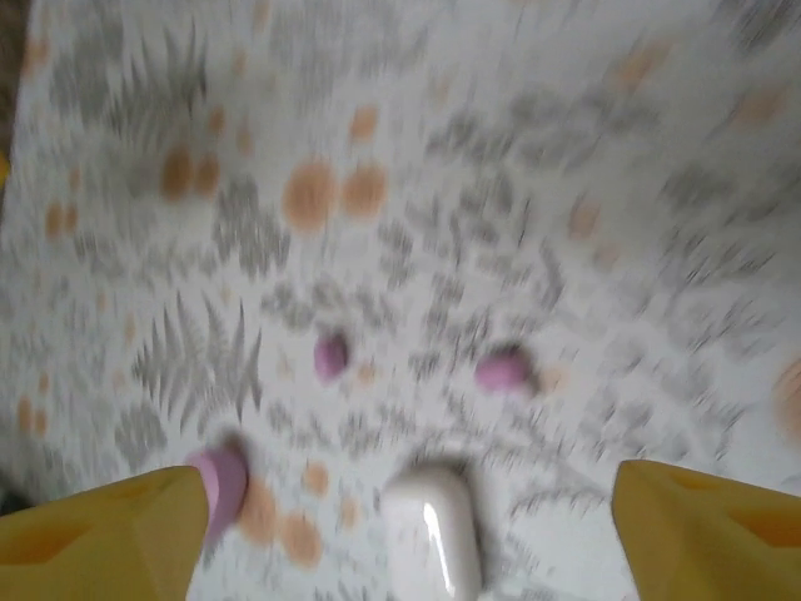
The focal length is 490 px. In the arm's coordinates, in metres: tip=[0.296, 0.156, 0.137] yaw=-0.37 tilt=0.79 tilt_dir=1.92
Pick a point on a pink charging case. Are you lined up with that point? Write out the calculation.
Pink charging case: pixel (224, 481)
Going straight down, the gripper lands at: (580, 418)
Gap right in the image: about -0.203 m
Gap up in the image: about -0.044 m
Image right, in the arm's axes = (cos(yaw), sin(yaw)) = (cos(-0.37), sin(-0.37)) = (0.932, -0.362)
Image up, in the arm's axes = (-sin(yaw), cos(yaw)) = (0.362, 0.932)
Move = gap right * image right + gap up * image up = -0.203 * (0.932, -0.362) + (-0.044) * (0.362, 0.932) = (-0.205, 0.032) m
Target = tip + move = (0.296, 0.156) + (-0.205, 0.032) = (0.091, 0.188) m
Distance to move = sqrt((-0.205)^2 + 0.032^2) = 0.207 m
Lined up (within 0.02 m)? 0.207 >= 0.02, so no
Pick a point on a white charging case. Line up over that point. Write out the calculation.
White charging case: pixel (432, 539)
Going straight down, the gripper lands at: (580, 418)
Gap right in the image: about -0.062 m
Gap up in the image: about -0.053 m
Image right, in the arm's axes = (cos(yaw), sin(yaw)) = (cos(-0.37), sin(-0.37)) = (0.932, -0.362)
Image up, in the arm's axes = (-sin(yaw), cos(yaw)) = (0.362, 0.932)
Move = gap right * image right + gap up * image up = -0.062 * (0.932, -0.362) + (-0.053) * (0.362, 0.932) = (-0.077, -0.027) m
Target = tip + move = (0.296, 0.156) + (-0.077, -0.027) = (0.219, 0.129) m
Distance to move = sqrt((-0.077)^2 + (-0.027)^2) = 0.082 m
Lined up already (within 0.02 m)? 0.082 >= 0.02, so no
